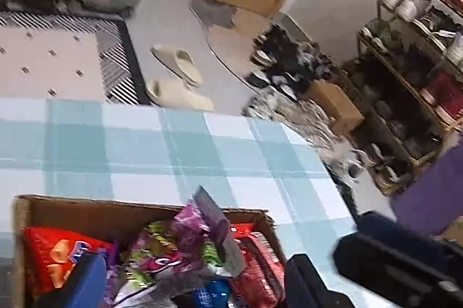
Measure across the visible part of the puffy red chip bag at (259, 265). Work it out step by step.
True span ≈ 3.9 cm
Edge pixels: (229, 282), (277, 257)
Span in pixels = √((277 - 229)² + (282 - 257)²) = 54 px
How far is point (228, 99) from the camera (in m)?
1.391
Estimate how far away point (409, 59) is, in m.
1.329
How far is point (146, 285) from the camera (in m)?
0.209
